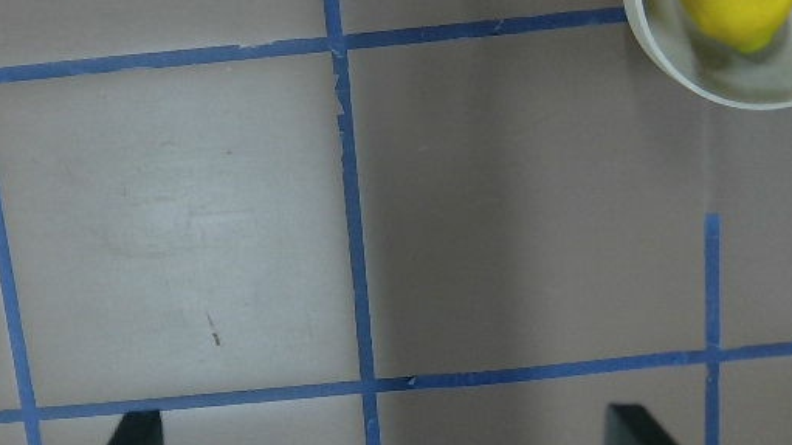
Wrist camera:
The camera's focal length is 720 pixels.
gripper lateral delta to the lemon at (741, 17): 0.227 m to the right
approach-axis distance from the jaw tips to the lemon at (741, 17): 0.271 m
